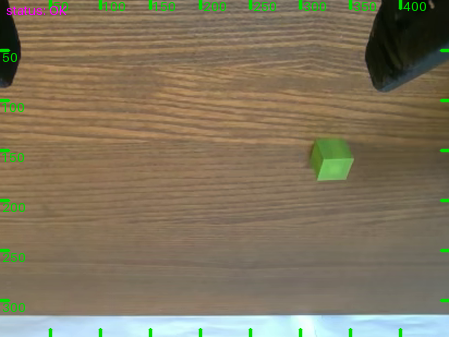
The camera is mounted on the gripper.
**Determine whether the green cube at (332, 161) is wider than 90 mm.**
no

